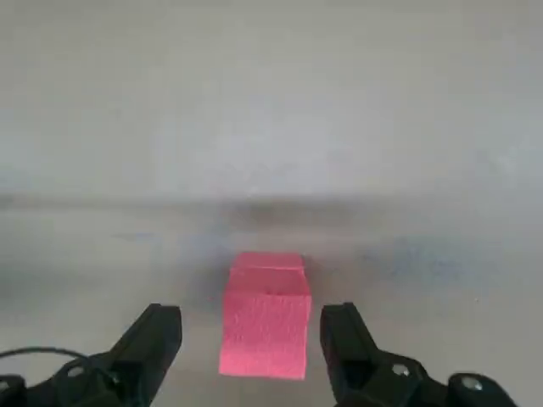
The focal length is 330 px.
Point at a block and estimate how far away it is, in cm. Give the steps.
Location: (266, 305)
Edge pixels: (223, 312), (308, 317)
Apparent span = √((308 − 223)² + (317 − 312)²) = 85 px
True span ≈ 5.7 cm
Depth = focal length × true span ÷ apparent span = 330 × 5.7 ÷ 85 = 22.1 cm
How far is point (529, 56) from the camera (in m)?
0.323
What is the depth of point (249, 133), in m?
0.331
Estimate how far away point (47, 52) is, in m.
0.327
